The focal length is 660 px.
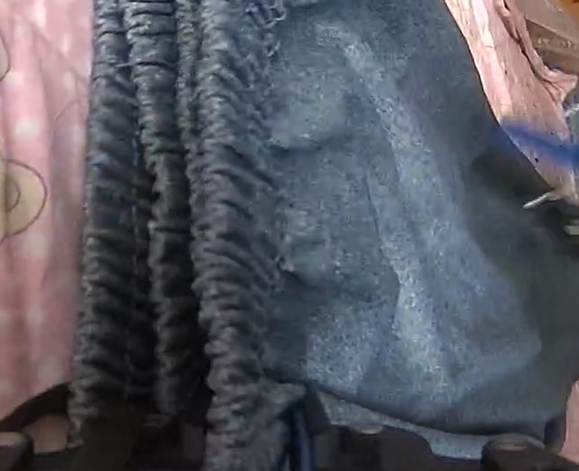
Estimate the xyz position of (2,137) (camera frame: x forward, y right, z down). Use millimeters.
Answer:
(124, -58, -20)

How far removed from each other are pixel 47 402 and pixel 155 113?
0.07 meters

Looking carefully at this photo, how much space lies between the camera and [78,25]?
149mm

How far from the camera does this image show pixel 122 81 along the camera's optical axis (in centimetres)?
14.4

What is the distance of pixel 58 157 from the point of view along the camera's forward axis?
0.445 ft

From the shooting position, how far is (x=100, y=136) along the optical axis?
138mm

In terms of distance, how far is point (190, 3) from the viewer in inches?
5.64

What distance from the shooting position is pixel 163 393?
0.12 meters

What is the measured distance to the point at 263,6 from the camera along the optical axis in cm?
14.6

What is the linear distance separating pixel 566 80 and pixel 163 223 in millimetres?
1132

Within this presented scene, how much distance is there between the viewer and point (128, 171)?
139 mm

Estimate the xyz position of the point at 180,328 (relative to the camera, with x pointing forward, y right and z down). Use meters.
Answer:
(0.126, -0.021, 0.018)

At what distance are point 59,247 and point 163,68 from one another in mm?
46

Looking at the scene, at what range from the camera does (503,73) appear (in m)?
0.68

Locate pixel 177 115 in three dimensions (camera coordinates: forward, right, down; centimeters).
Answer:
(13.9, -2.4, -2.6)
